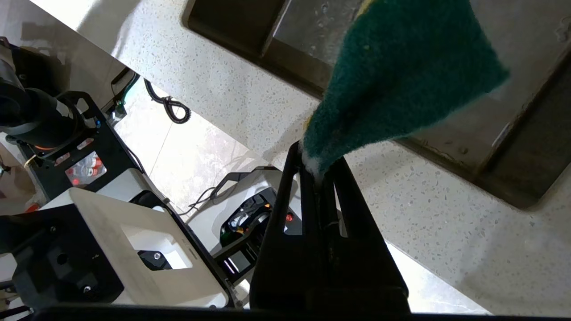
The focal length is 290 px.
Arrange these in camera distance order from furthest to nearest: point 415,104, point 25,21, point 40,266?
point 25,21
point 40,266
point 415,104

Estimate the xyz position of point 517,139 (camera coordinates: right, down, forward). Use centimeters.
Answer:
(35.4, -3.4, 43.3)

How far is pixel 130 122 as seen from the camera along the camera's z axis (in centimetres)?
168.3

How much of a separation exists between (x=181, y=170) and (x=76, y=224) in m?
1.332

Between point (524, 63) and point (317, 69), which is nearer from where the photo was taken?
point (524, 63)

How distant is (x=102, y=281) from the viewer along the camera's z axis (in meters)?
0.221

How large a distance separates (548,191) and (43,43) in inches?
105.51

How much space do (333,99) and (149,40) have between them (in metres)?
0.469

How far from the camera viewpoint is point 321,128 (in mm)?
93

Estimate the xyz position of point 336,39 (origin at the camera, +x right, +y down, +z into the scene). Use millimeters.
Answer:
(97, -233, 549)

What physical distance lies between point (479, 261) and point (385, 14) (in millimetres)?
301

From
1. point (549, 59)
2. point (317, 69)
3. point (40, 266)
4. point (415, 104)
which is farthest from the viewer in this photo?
point (317, 69)

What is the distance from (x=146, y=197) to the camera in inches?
19.26

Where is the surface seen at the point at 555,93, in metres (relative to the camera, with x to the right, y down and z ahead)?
(0.388, -0.098, 0.408)

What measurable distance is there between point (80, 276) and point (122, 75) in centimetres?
178.8

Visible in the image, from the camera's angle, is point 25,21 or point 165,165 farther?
point 25,21

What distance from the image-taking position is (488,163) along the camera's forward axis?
0.456 meters

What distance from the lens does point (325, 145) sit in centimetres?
9.6

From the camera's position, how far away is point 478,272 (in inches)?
11.38

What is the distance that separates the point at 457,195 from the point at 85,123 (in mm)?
605

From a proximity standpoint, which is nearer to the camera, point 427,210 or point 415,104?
point 415,104

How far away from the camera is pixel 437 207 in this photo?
0.991 ft

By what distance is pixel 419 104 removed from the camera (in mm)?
93
